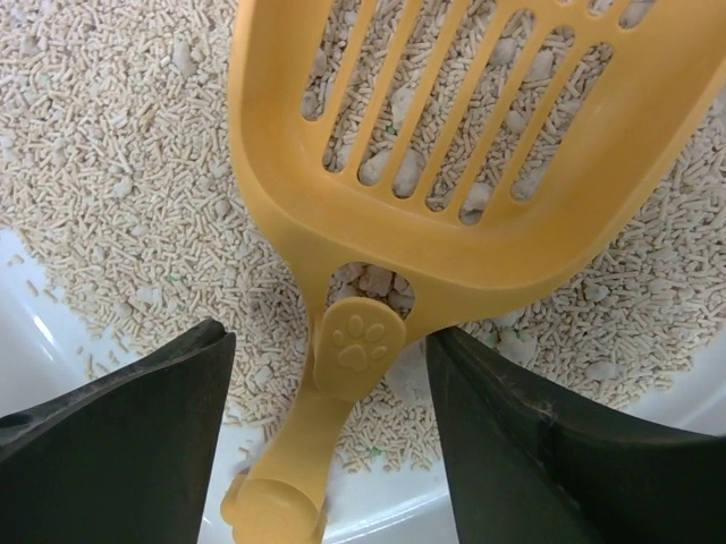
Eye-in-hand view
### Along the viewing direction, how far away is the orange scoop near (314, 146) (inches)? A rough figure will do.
~6 inches

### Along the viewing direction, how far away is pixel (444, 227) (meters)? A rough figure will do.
~0.15 meters

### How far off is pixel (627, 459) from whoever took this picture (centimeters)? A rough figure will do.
~5 centimeters

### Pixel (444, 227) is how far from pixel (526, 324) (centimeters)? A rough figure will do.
~5 centimeters

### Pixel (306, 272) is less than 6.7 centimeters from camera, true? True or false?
False

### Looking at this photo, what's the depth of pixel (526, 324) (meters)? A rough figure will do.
~0.17 meters

